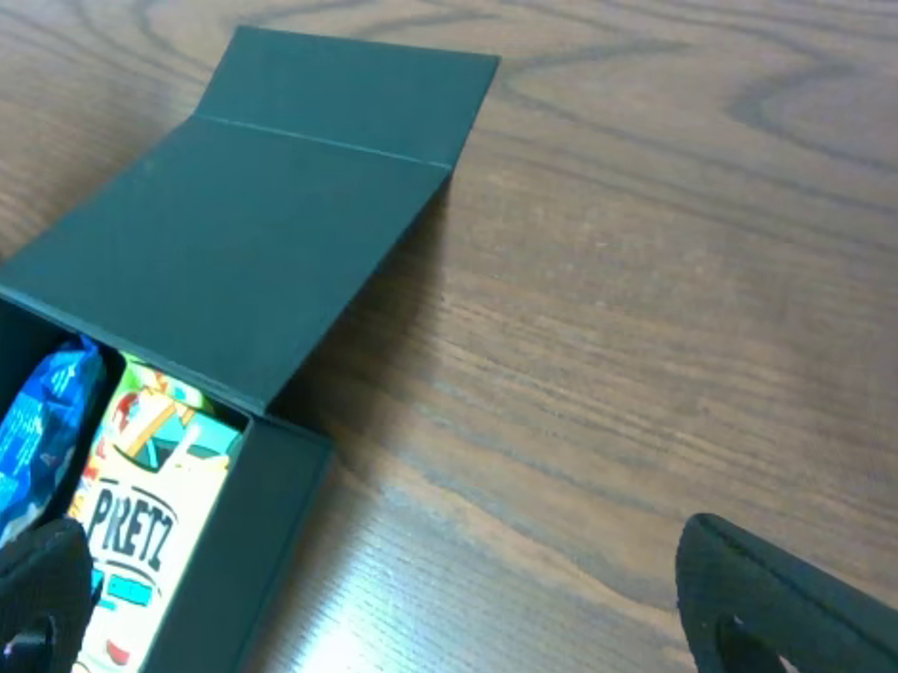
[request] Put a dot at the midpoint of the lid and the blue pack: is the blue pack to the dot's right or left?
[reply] left
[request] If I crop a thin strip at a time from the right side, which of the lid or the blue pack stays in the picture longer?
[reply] the blue pack
